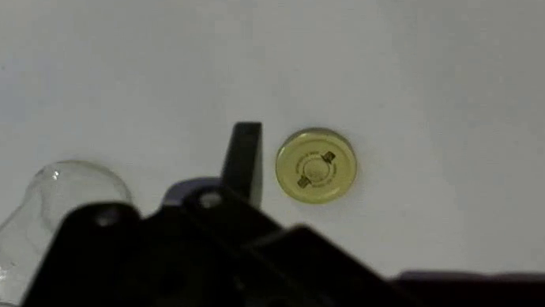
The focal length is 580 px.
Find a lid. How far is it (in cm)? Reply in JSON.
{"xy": [317, 165], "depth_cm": 46.3}
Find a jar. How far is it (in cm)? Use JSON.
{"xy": [4, 259], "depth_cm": 33.9}
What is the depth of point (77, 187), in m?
0.441
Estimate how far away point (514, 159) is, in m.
0.483
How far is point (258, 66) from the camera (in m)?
0.442
